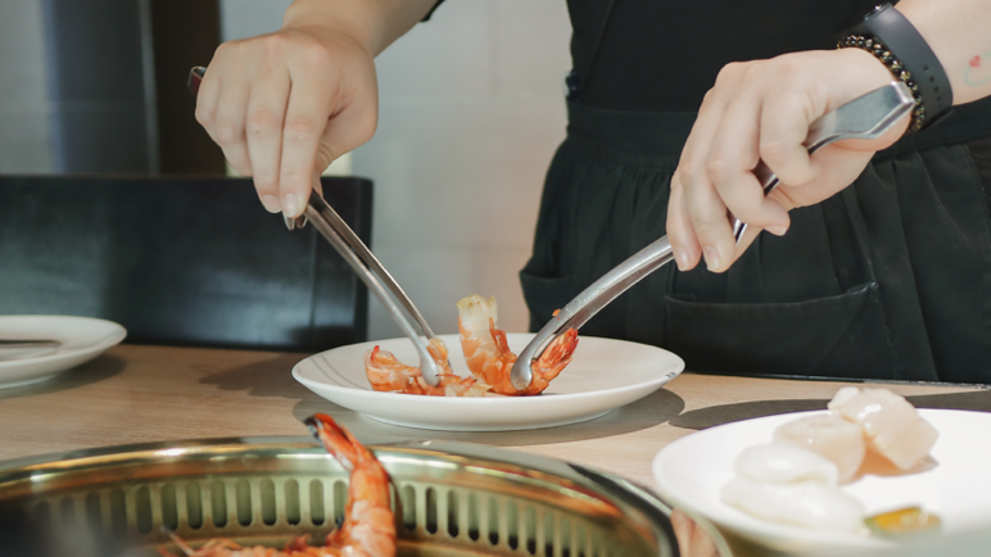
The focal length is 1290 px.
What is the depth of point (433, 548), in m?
0.525
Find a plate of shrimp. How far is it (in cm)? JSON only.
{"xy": [484, 376], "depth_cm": 74.1}
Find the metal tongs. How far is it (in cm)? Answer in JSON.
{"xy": [659, 252], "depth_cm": 65.3}
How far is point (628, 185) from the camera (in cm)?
98.6
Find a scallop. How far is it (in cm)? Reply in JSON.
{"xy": [797, 503], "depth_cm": 46.0}
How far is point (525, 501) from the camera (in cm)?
51.5
